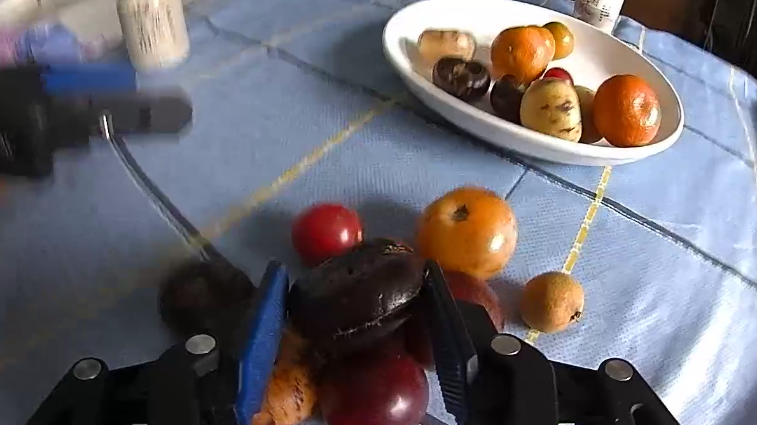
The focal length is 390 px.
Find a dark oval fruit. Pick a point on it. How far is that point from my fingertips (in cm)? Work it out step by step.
Where the fingertips would meet: at (358, 280), depth ≈ 12.9 cm
Dark oval fruit: at (464, 78), depth ≈ 25.8 cm
Ahead = object depth − fingertip depth = 25.8 − 12.9 = 12.9 cm
Right of the fingertips ≈ 7.4 cm
Down from the fingertips ≈ -10.1 cm
Distance = √(ahead² + right² + down²) = √(12.9² + 7.4² + (-10.1)²) = 18.0 cm
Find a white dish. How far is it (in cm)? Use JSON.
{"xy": [601, 55], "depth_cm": 32.5}
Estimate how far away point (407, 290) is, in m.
0.111
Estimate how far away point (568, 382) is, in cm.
6.7
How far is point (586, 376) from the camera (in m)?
0.068
